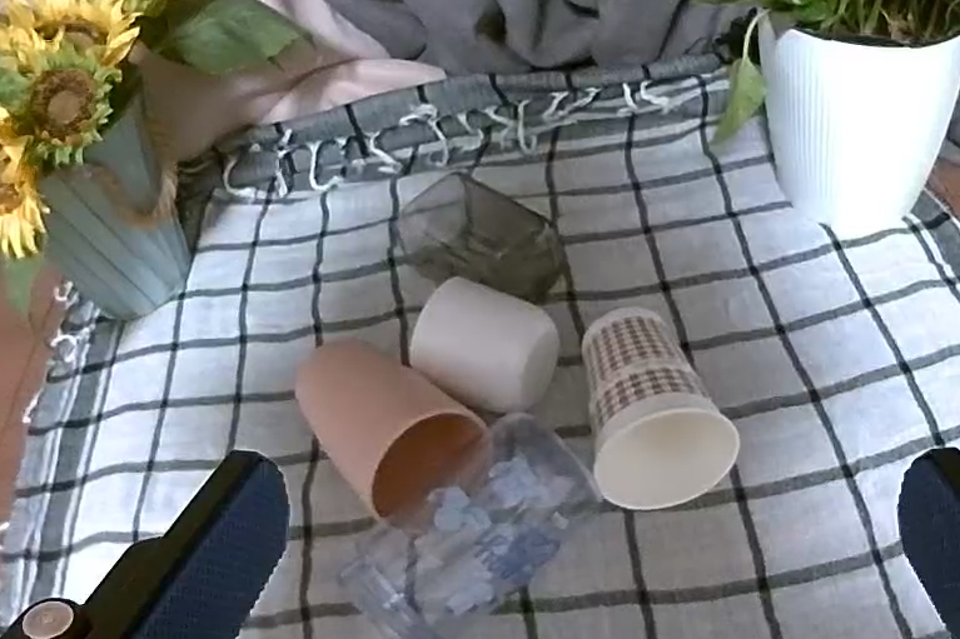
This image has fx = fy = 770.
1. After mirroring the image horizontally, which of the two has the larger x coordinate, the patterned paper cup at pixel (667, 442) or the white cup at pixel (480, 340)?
the white cup
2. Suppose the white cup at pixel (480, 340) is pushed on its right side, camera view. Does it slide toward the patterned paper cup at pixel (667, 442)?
no
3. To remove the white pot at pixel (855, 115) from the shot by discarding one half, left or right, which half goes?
right
